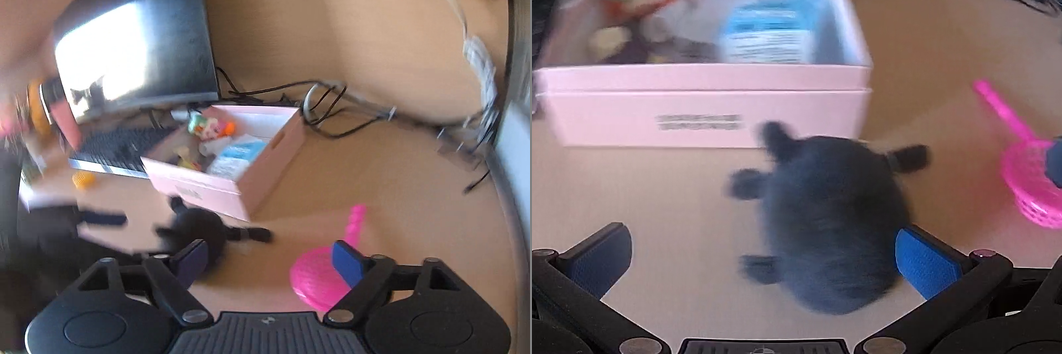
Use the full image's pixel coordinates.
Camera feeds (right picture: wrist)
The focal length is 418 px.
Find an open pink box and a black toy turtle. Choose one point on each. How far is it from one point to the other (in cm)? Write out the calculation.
Open pink box: at (705, 105), depth ≈ 24.1 cm
Black toy turtle: at (827, 222), depth ≈ 16.8 cm
Offset across the image ≈ 7.9 cm
Depth offset = 24.1 − 16.8 = 7.3 cm
Total distance = √(offset across the image² + depth offset²) = √(7.9² + 7.3²) = 10.8 cm
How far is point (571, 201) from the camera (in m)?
0.240
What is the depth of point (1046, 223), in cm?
22.5
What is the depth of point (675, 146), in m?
0.269
